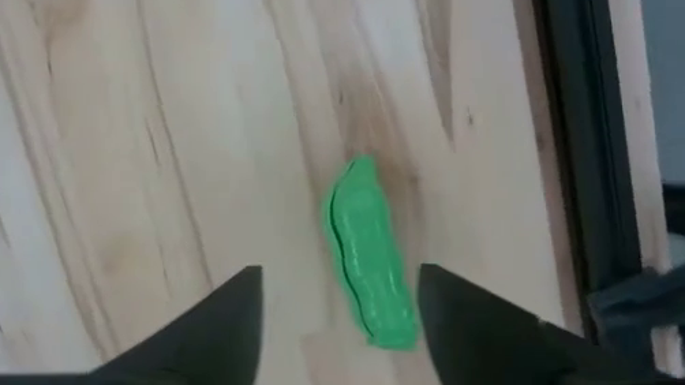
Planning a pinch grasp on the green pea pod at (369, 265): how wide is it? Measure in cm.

2.9cm

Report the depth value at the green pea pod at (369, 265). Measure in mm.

199mm

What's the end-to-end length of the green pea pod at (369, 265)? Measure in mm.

84mm

